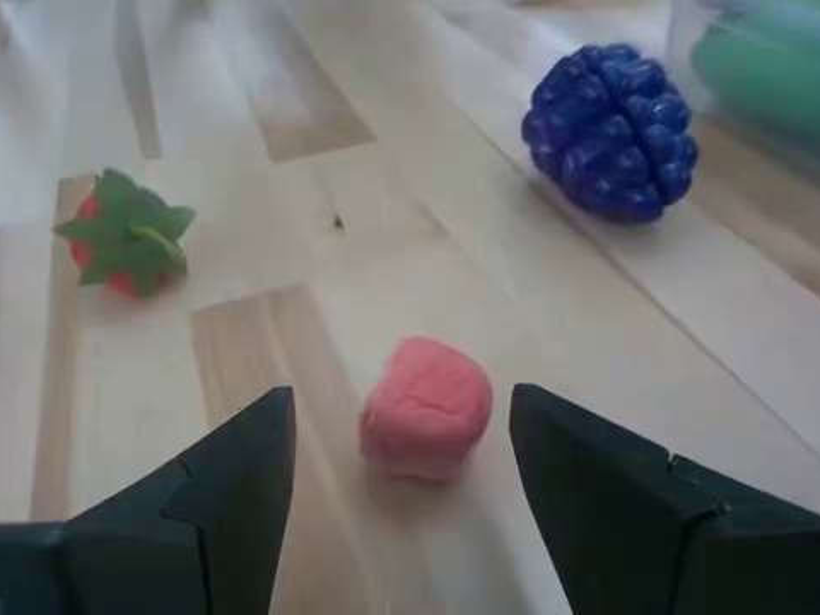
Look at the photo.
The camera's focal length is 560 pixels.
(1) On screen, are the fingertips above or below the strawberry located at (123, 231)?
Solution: Below.
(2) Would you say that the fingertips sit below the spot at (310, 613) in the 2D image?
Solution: No.
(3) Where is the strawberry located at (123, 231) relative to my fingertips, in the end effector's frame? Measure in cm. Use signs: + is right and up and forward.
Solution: (-7.8, 2.0, 6.6)
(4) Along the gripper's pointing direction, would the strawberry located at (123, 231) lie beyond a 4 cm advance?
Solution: Yes.
